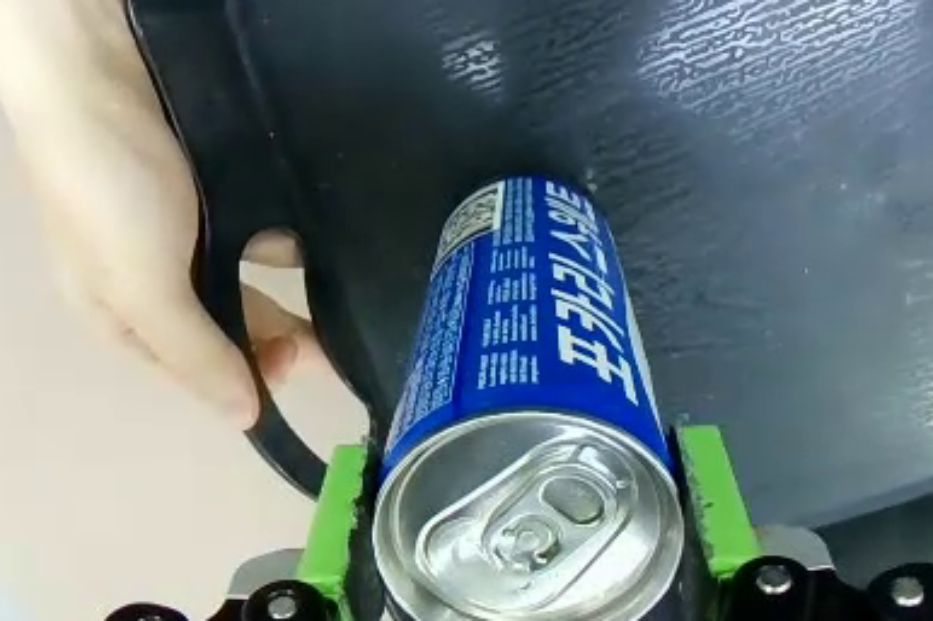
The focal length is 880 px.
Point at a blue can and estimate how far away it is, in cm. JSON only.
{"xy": [528, 511], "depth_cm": 13.0}
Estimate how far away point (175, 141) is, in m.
0.233
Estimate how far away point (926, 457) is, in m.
0.305
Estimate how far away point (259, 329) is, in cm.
27.8
